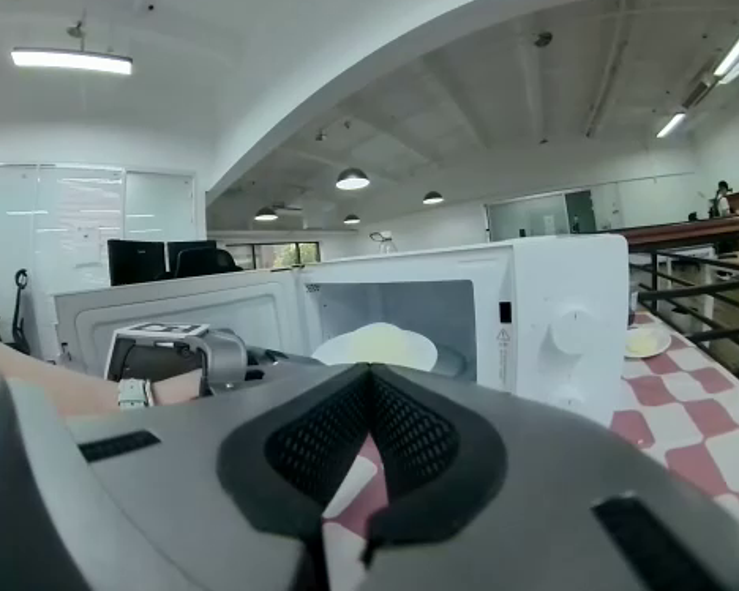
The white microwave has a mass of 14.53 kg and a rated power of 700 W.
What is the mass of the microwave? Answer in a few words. 14.53 kg
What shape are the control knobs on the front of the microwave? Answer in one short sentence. The knobs are round.
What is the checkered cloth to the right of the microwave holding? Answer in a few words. A plate with yellowish food
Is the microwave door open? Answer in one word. Yes
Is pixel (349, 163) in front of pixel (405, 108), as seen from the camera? no
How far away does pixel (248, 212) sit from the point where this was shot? around 5.06 metres
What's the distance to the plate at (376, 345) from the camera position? around 0.29 metres
